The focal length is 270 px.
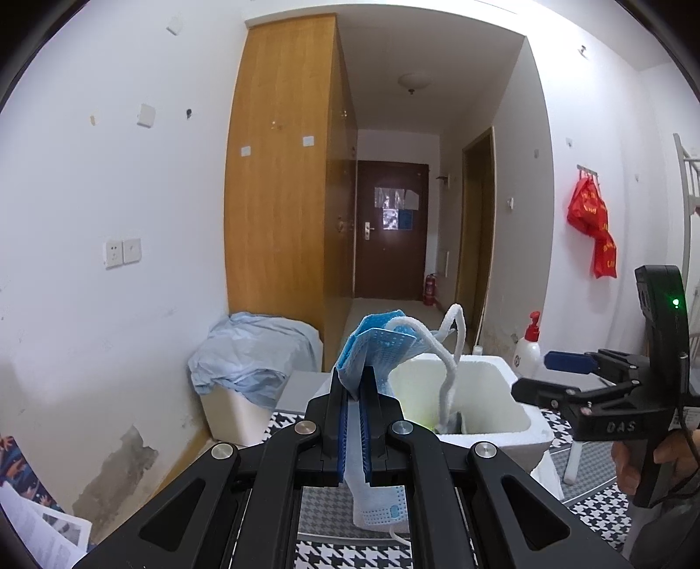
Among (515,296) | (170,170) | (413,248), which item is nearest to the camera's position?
(170,170)

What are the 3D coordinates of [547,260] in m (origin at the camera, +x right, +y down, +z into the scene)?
(1.110, -0.250, 1.220)

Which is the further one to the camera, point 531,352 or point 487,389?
point 531,352

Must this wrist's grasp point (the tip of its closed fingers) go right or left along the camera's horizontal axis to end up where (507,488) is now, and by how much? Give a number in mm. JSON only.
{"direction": "right", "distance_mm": 44}

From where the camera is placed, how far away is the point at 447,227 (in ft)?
10.563

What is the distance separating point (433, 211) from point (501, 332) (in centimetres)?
240.3

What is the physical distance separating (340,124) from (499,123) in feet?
4.168

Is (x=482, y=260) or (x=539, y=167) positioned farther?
(x=482, y=260)

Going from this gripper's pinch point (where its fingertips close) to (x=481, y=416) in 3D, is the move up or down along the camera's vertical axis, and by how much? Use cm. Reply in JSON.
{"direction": "down", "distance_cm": 11.1}

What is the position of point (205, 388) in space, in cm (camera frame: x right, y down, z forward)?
(-65.1, 37.4, 103.1)

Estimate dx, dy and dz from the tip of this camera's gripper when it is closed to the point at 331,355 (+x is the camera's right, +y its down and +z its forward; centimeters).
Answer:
(-14.2, 31.7, 169.5)

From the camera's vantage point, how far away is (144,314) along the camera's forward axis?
0.799m

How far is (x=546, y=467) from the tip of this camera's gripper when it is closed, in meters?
0.400

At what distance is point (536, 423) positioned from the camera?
0.188 metres

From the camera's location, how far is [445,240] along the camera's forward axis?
332.6cm

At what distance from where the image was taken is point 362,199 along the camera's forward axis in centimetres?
364.5

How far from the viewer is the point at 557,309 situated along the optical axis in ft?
4.108

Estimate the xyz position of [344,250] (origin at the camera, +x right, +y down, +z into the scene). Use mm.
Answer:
(-71, -505, 2482)

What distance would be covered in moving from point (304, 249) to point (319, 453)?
1371mm

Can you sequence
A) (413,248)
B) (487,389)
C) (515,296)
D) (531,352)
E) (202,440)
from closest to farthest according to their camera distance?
(487,389)
(531,352)
(202,440)
(515,296)
(413,248)

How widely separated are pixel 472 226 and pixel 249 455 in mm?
2963

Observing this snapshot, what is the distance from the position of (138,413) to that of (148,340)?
0.293 meters

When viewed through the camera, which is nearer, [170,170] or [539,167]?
[170,170]

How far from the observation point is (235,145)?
122.8cm

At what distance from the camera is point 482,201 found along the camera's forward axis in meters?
2.377

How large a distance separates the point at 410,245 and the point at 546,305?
2.680 metres

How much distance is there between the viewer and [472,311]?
2809 mm
